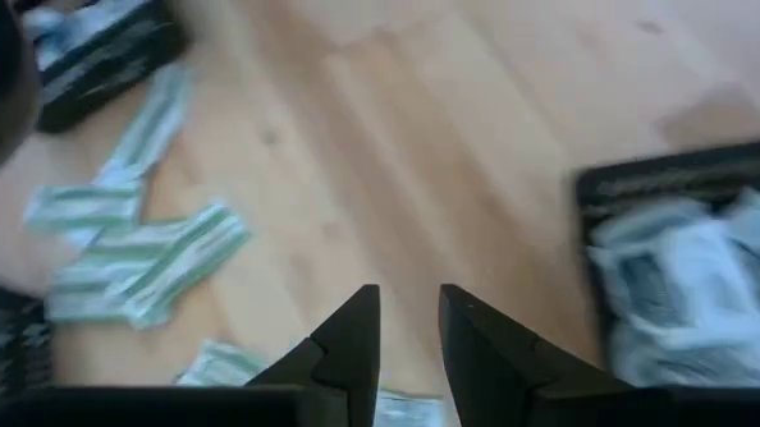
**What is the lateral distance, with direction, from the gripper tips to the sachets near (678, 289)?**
Right 11.3 centimetres.

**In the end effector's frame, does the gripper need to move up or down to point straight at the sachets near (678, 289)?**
Down.

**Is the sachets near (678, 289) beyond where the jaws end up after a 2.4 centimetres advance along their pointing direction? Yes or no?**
Yes.

